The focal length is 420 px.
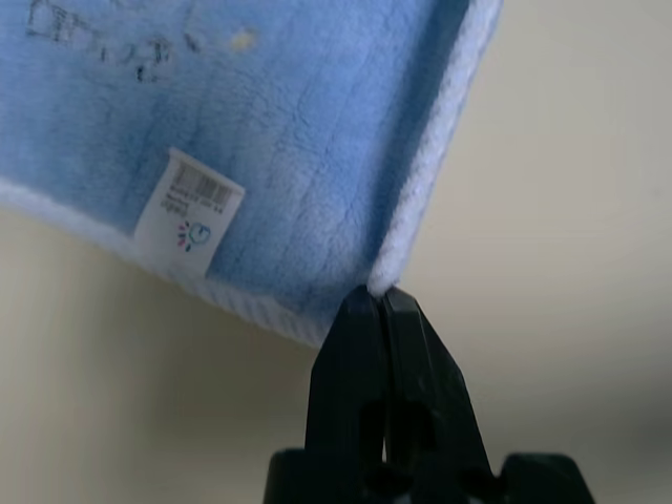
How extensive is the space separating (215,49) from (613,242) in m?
0.148

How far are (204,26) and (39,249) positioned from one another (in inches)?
3.25

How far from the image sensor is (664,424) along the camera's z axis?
0.167 meters

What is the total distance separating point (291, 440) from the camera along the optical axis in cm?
14.5

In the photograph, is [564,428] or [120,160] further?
[564,428]

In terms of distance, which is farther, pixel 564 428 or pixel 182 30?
pixel 564 428

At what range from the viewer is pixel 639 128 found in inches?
5.65

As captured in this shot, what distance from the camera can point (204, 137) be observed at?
4.41 inches

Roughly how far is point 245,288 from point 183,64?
0.062m

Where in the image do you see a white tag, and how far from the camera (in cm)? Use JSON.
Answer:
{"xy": [190, 213], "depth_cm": 11.5}

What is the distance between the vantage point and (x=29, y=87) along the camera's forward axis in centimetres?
10.6

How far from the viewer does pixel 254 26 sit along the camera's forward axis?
11.0 centimetres

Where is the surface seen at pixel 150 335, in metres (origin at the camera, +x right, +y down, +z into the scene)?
(-0.060, 0.026, 0.134)

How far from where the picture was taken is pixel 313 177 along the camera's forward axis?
11.5 centimetres

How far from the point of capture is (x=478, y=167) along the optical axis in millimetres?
139

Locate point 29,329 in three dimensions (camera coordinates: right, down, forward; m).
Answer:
(-0.096, 0.023, 0.129)

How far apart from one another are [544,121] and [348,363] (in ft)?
0.364
